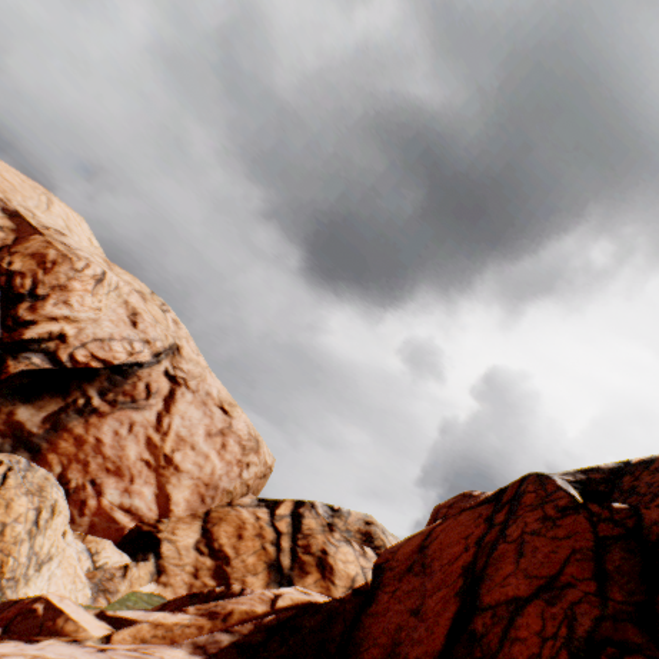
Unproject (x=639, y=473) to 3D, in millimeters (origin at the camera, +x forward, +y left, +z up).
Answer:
(11689, -8669, -4044)

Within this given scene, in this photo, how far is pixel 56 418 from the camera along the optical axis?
35.4 meters

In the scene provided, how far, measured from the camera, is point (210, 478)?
4018 cm

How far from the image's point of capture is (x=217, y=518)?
38.1 m

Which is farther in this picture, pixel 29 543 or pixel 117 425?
pixel 117 425

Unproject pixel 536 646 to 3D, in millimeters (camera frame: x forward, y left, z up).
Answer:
(7505, -3680, -5626)

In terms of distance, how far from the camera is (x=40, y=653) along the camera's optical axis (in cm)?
989

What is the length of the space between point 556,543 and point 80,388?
36.1m

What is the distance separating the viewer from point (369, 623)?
1211 cm

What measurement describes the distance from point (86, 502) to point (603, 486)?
113ft

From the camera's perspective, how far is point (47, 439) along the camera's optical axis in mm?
34779

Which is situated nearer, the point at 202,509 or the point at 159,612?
the point at 159,612

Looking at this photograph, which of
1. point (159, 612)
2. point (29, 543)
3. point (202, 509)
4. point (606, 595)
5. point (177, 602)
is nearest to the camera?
point (606, 595)

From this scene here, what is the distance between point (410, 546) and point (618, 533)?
6.70m

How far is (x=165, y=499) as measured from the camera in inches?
1470

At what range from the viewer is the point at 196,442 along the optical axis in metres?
40.3

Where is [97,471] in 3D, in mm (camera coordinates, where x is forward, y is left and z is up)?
(35563, 16782, -10572)

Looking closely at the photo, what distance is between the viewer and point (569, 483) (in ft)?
40.1

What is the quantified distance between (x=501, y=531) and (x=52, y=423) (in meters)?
34.0

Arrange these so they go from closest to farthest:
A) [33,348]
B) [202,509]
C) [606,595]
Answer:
[606,595]
[33,348]
[202,509]

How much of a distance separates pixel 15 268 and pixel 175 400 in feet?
47.8

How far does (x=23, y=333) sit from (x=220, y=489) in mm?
18934

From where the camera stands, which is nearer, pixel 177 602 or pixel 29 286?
pixel 177 602
